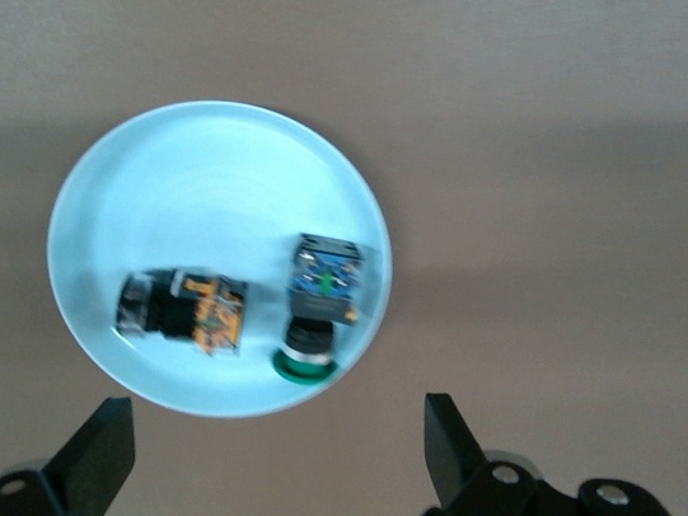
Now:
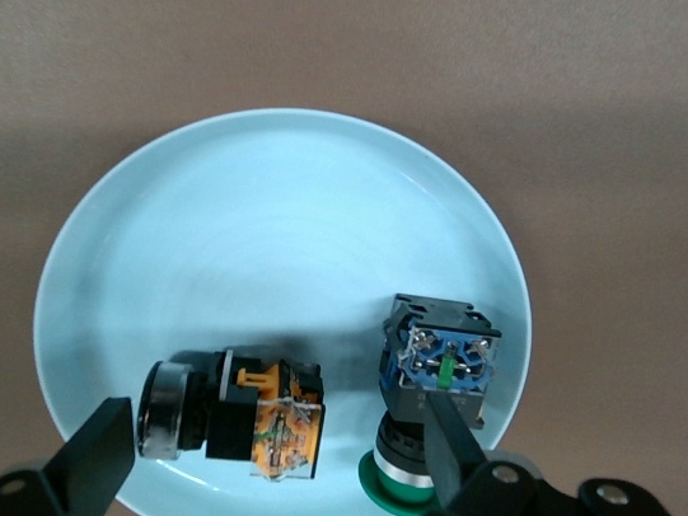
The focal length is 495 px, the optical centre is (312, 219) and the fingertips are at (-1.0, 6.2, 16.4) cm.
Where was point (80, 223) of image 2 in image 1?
[80, 175]
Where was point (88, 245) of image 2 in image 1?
[85, 192]
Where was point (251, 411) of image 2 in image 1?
[191, 303]
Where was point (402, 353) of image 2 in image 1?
[297, 269]
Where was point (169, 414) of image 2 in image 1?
[138, 306]
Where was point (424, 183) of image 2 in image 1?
[320, 158]
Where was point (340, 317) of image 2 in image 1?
[261, 248]
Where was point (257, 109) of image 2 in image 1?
[204, 101]
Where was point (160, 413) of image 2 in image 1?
[132, 304]
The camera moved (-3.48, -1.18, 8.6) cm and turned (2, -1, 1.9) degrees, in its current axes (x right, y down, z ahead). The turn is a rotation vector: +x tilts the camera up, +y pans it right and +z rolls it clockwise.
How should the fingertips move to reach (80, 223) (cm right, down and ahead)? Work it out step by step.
Same point in image 1: (80, 175)
Lens distortion: small
With the camera's turn undone = (80, 175) rotated by (-2, 1, -1.9) degrees = (90, 200)
Shift in y = 200 − 223 = -23 px
Pixels from centre = 200 − 219 = -19 px
Depth = (focal length × move down − pixels from centre × move ahead) ÷ shift = (495 × (-1.18) − (-19) × 8.6) ÷ (-23) = (-584.1 − (-163.4)) ÷ (-23) = -420.7 ÷ (-23) = 18.3 cm
Right of the camera = (x − centre x) × depth ÷ focal length = (80 − 312) × 18.3 ÷ 495 = -8.6 cm
Down from the camera = (y − centre y) × depth ÷ focal length = (223 − 219) × 18.3 ÷ 495 = 0.1 cm
From the fingertips = (right, down, depth) − fingertips = (-8.6, 0.1, 18.3) − (-1.0, 6.2, 16.4) = (-7.6, -6.1, 1.9) cm
Between the fingers? no
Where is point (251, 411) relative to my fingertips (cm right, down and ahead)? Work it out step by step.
Same point in image 1: (191, 303)
Lens distortion: small
With the camera's turn undone = (191, 303) rotated by (-2, 1, -1.9) degrees = (202, 324)
Shift in y = 324 − 411 = -87 px
Pixels from centre = 324 − 219 = 105 px
Depth = (focal length × move down − pixels from centre × move ahead) ÷ shift = (495 × (-1.18) − 105 × 8.6) ÷ (-87) = (-584.1 − 903) ÷ (-87) = -1487.1 ÷ (-87) = 17.1 cm
Right of the camera = (x − centre x) × depth ÷ focal length = (251 − 312) × 17.1 ÷ 495 = -2.1 cm
Down from the camera = (y − centre y) × depth ÷ focal length = (411 − 219) × 17.1 ÷ 495 = 6.6 cm
From the fingertips = (right, down, depth) − fingertips = (-2.1, 6.6, 17.1) − (-1.0, 6.2, 16.4) = (-1.1, 0.4, 0.7) cm
Between the fingers? maybe
